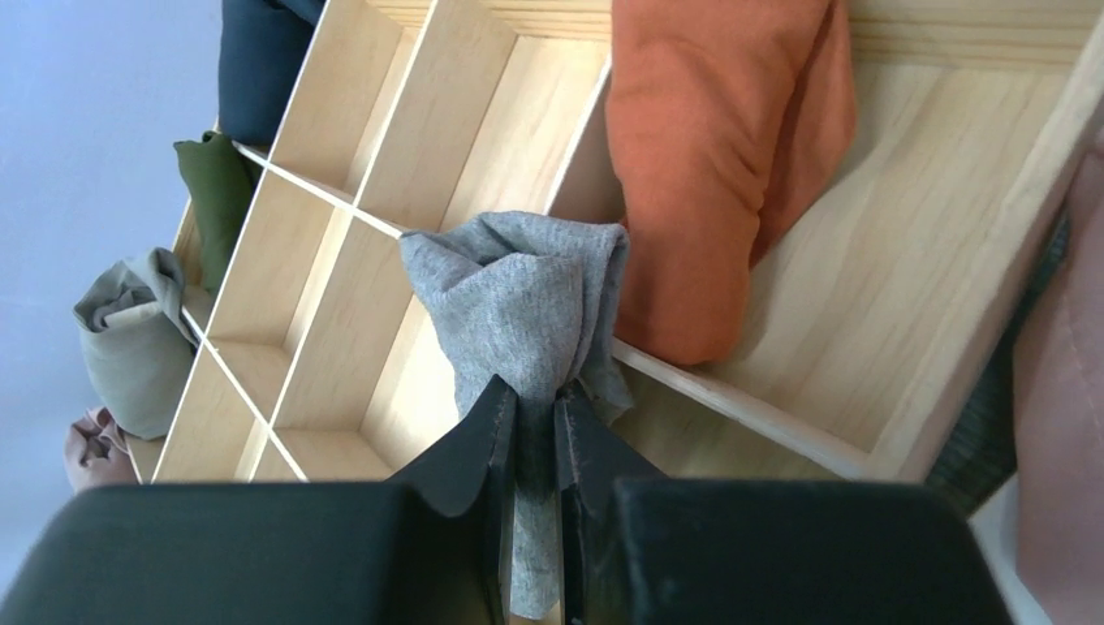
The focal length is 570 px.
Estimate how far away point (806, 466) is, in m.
0.155
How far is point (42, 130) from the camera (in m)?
0.402
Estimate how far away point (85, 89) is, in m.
0.401
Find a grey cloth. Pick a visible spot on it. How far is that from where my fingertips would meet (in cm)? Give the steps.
Where the fingertips would meet: at (533, 388), depth ~ 14.9 cm
Grey cloth: at (139, 352), depth ~ 35.9 cm
Ahead = object depth - fingertip depth = 35.9 - 14.9 = 21.0 cm
Right of the fingertips ~ -25.8 cm
Down from the fingertips ~ 0.3 cm
Distance = sqrt(ahead**2 + right**2 + down**2) = sqrt(21.0**2 + (-25.8)**2 + 0.3**2) = 33.3 cm
